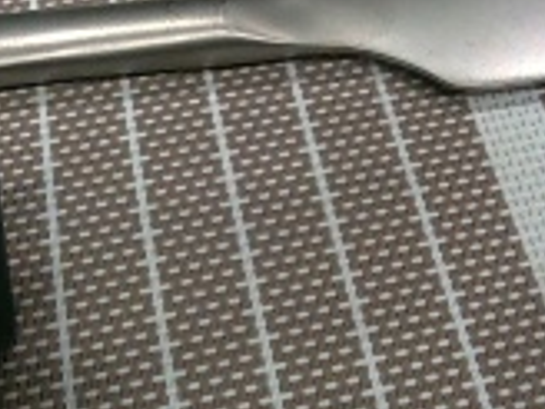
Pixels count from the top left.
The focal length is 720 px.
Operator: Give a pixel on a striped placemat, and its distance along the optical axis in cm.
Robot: (280, 324), 9.7 cm
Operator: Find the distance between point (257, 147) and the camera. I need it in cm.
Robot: 10.7 cm
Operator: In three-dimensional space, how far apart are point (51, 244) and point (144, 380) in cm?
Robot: 2.4 cm
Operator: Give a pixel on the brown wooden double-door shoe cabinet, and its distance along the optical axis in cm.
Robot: No brown wooden double-door shoe cabinet visible
